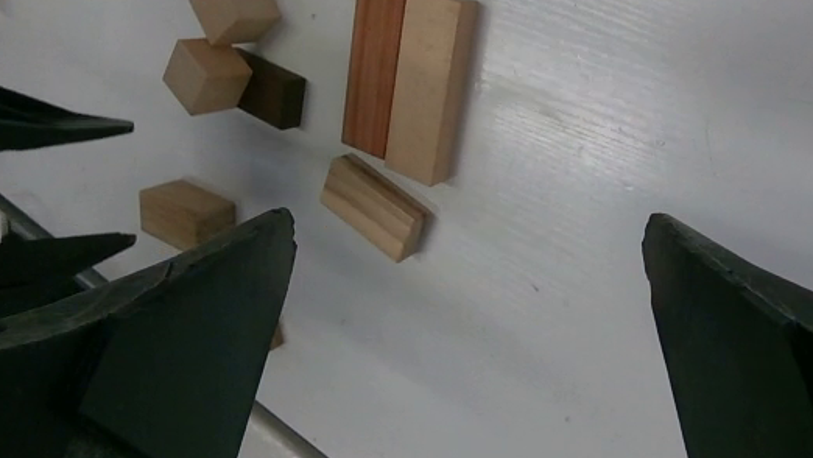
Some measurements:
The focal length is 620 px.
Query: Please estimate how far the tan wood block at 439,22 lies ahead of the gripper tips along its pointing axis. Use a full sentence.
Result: The along-axis distance from the fingertips to the tan wood block at 439,22 works out to 0.136 m.
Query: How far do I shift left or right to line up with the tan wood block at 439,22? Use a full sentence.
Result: The left/right displacement of the tan wood block at 439,22 relative to the tool tip is 0.018 m left.
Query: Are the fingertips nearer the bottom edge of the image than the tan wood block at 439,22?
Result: Yes.
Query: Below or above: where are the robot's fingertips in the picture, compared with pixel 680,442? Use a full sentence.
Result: The robot's fingertips appear above pixel 680,442 in the picture.
